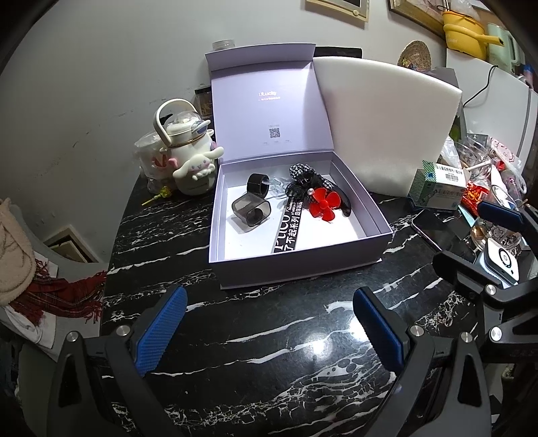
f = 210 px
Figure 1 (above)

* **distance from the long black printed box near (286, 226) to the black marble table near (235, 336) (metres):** 0.162
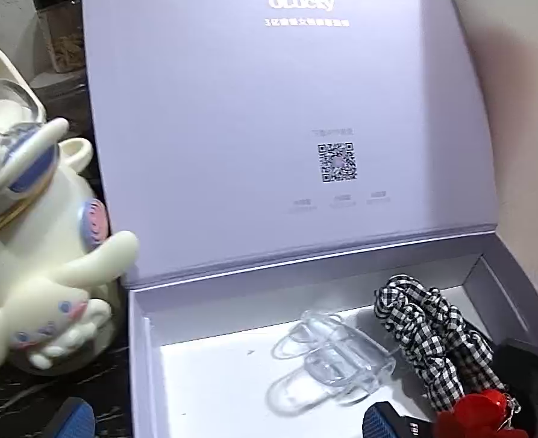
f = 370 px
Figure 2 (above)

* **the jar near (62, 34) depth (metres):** 0.260
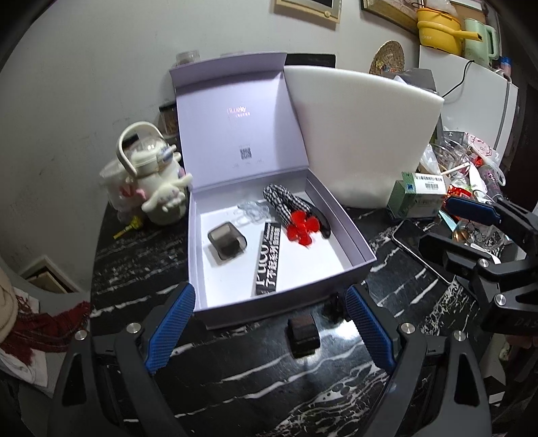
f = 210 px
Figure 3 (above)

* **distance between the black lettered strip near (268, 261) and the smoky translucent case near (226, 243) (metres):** 0.065
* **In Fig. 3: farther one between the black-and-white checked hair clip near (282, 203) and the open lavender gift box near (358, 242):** black-and-white checked hair clip
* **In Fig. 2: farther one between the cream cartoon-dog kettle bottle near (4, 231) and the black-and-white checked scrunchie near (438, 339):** black-and-white checked scrunchie
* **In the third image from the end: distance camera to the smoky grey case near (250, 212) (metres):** 0.306
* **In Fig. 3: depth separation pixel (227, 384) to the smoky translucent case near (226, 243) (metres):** 0.113
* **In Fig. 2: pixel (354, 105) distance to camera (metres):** 0.183
